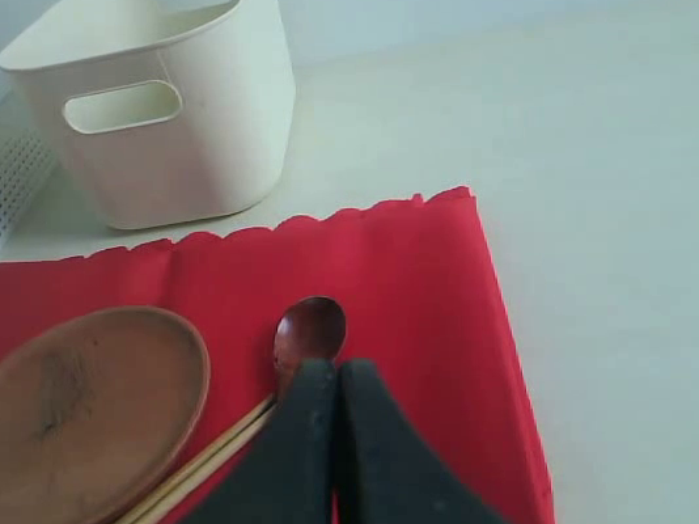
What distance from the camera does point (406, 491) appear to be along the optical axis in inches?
3.02

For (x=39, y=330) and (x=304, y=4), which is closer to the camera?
(x=39, y=330)

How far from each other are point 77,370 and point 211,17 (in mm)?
379

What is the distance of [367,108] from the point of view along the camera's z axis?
576mm

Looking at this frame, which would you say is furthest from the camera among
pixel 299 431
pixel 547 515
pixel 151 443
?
pixel 151 443

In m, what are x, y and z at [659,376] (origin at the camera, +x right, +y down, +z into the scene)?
(0.143, 0.053, 0.309)

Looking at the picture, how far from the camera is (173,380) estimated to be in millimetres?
354

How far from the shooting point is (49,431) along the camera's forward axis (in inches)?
13.62

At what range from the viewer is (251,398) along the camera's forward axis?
13.44 inches

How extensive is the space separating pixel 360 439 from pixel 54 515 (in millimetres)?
272

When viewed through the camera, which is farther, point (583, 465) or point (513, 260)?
point (513, 260)

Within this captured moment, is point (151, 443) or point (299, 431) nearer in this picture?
point (299, 431)

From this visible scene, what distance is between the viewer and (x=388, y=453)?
0.279 ft

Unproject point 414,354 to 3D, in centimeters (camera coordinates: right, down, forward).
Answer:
(3.3, 4.8, 33.9)

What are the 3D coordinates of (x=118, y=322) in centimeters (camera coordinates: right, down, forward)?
(-14.1, 3.7, 39.5)

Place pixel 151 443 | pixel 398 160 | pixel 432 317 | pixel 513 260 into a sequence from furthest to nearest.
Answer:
pixel 398 160, pixel 513 260, pixel 432 317, pixel 151 443

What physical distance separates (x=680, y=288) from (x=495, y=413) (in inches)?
5.06

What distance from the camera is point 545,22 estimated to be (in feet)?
2.09

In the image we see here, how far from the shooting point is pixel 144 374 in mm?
363

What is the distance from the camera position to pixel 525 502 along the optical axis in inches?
10.56

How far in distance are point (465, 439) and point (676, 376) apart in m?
0.10

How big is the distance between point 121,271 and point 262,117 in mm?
151

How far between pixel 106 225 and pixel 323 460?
0.47 meters
